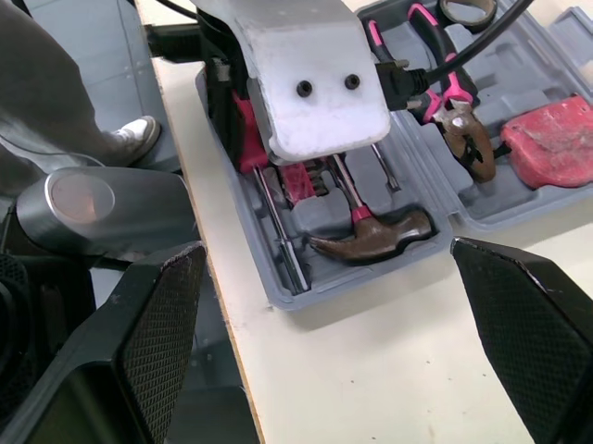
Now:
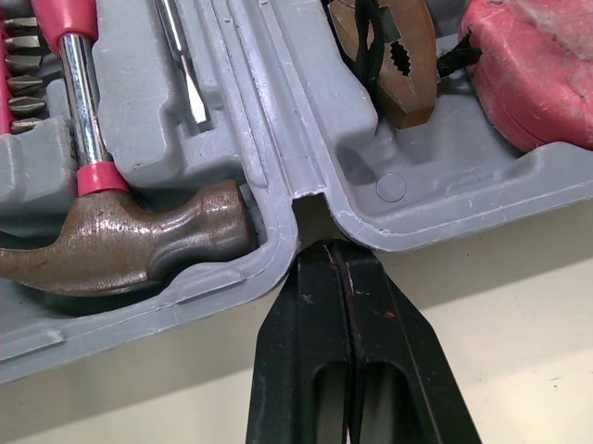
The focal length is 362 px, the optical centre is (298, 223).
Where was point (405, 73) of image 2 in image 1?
[481, 162]
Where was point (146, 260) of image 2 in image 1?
[394, 241]
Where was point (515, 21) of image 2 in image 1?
[524, 138]
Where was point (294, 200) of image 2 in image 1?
[448, 215]
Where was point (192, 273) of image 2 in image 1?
[413, 244]
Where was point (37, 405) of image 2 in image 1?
[342, 308]
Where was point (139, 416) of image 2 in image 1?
[387, 308]
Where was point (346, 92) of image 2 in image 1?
[459, 170]
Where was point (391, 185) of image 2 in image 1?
[479, 206]
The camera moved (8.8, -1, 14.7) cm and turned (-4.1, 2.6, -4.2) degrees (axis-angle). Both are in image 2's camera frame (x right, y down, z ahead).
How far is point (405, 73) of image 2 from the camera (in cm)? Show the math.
Same point in image 1: (481, 162)
Lens distortion: small
With the camera's turn undone = (481, 162) rotated by (4.1, -2.6, 4.2) degrees = (468, 150)
Disparity in y = 150 - 73 = 77 px
Pixels from centre = 150 - 223 = -73 px
Depth = (focal length * move down - pixels from centre * move ahead) / disparity = (362 * (-1) - (-73) * 14.7) / 77 = (-362 - (-1073.1)) / 77 = 711.1 / 77 = 9.2 cm
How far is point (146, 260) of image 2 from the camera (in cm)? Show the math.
Same point in image 1: (394, 241)
Lens distortion: small
With the camera's turn undone = (394, 241) rotated by (4.1, -2.6, 4.2) degrees = (376, 221)
Disparity in x = 376 - 146 = 230 px
Pixels from centre = 376 - 298 = 78 px
Depth = (focal length * move right - pixels from centre * move ahead) / disparity = (362 * 8.8 - 78 * 14.7) / 230 = (3185.6 - 1146.6) / 230 = 2039 / 230 = 8.9 cm
